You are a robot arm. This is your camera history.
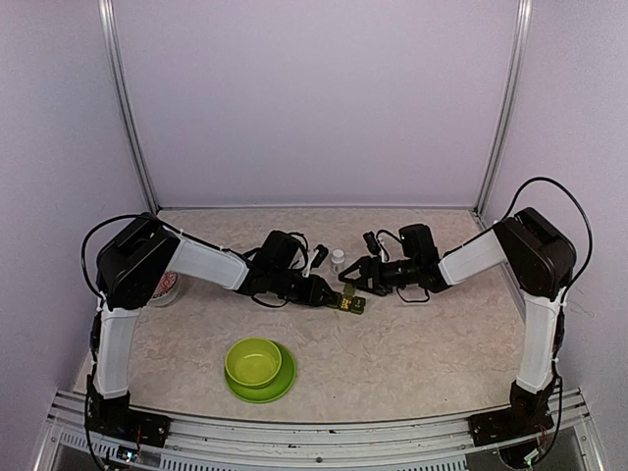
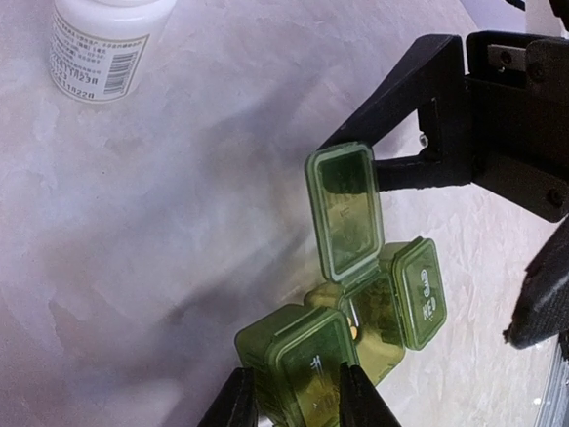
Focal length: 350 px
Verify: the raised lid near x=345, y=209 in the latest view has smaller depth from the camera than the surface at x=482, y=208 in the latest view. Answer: Yes.
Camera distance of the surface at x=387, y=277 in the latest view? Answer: 11.5cm or so.
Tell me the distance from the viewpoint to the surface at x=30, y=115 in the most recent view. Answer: Maybe 8.3cm.
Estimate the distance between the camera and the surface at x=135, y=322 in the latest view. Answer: 9.0cm.
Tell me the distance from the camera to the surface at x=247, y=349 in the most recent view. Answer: Maybe 9.1cm.
